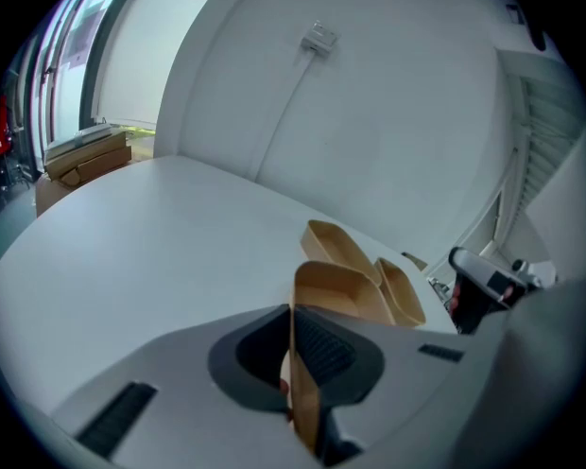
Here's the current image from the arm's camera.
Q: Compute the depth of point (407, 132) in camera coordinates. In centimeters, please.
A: 39 centimeters
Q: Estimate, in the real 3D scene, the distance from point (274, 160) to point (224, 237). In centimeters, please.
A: 33 centimeters
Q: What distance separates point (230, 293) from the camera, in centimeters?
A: 17 centimeters
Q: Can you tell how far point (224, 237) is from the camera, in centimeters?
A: 24 centimeters
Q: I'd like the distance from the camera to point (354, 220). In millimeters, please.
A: 632 millimeters
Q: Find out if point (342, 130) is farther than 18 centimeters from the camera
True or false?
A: true
